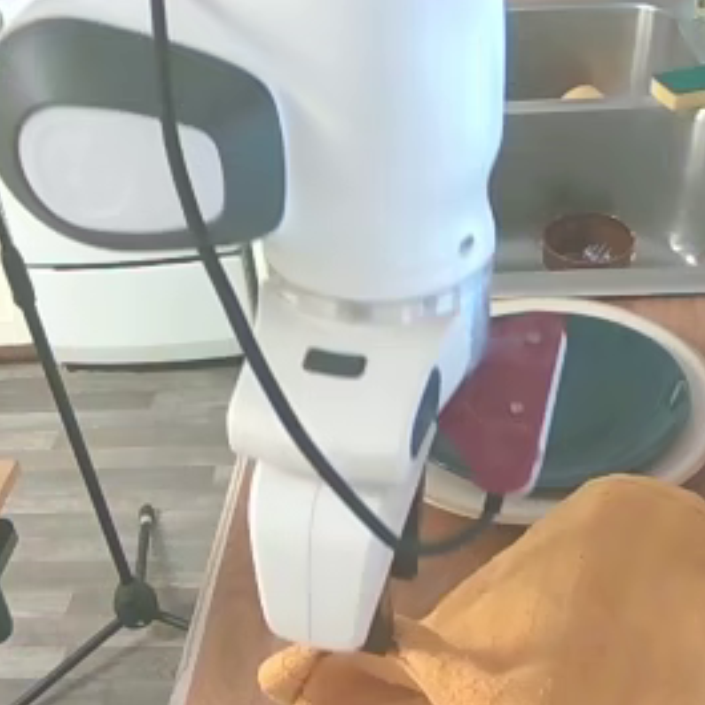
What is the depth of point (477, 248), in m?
0.369
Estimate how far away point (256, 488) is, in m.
0.360
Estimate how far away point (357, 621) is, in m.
0.367
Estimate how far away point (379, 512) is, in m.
0.351
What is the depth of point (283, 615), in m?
0.375
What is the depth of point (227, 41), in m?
0.321
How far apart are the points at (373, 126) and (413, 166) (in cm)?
1.9
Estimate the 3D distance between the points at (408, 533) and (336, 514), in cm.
15.5
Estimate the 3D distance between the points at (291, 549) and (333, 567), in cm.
1.6
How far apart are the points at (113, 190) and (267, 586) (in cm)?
14.9
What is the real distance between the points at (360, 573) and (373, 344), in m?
0.078
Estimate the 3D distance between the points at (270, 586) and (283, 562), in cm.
1.4
